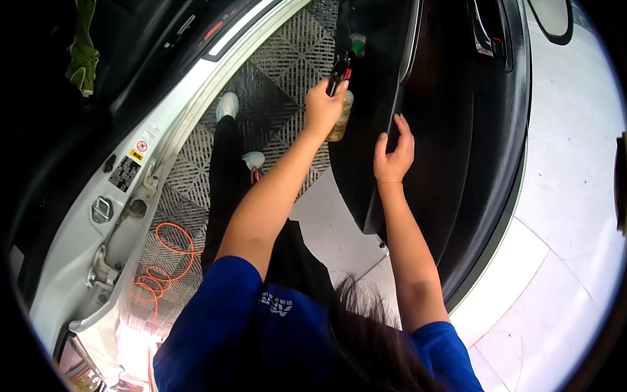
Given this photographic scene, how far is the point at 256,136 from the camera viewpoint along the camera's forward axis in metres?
1.058

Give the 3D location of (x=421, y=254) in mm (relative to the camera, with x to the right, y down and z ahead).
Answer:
(193, 108, 327)

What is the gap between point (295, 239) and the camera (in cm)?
61.5

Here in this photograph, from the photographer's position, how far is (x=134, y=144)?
13.82 inches

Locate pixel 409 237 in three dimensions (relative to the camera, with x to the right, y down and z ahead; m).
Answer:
(0.177, 0.079, 0.348)

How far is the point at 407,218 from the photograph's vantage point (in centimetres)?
37.3

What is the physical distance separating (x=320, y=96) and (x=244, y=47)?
471 mm

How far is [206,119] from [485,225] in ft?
3.852

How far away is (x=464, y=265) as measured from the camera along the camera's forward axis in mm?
334

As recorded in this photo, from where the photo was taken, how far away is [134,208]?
35.1cm

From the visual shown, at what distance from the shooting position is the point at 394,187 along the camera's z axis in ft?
1.317

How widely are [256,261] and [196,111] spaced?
626mm

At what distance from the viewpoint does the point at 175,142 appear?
0.656m

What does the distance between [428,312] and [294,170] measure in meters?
0.324

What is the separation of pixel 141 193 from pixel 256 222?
0.433m

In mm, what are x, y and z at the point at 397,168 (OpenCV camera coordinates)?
(168, -53, 386)

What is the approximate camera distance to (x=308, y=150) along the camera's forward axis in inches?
13.90
